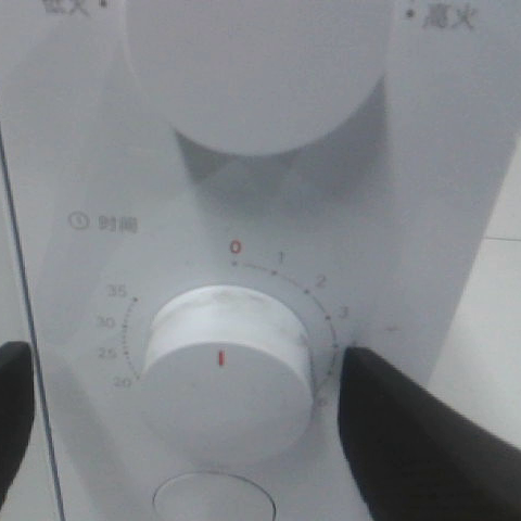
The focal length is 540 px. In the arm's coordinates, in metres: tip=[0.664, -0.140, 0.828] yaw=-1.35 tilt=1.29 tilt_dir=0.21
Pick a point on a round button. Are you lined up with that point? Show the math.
Round button: pixel (215, 502)
Where the gripper would land if lowered straight down: (194, 383)
Gap right in the image ≈ 0.008 m
Gap up in the image ≈ 0.001 m
Image right, in the arm's axes = (cos(yaw), sin(yaw)) = (cos(-1.35), sin(-1.35)) = (0.219, -0.976)
Image up, in the arm's axes = (-sin(yaw), cos(yaw)) = (0.976, 0.219)
Move = gap right * image right + gap up * image up = 0.008 * (0.219, -0.976) + 0.001 * (0.976, 0.219) = (0.003, -0.008) m
New position = tip + move = (0.664, -0.140) + (0.003, -0.008) = (0.667, -0.148) m
Length of the move = sqrt(0.003^2 + (-0.008)^2) = 0.009 m
Lined up (within 0.02 m)? 0.009 < 0.02, so yes
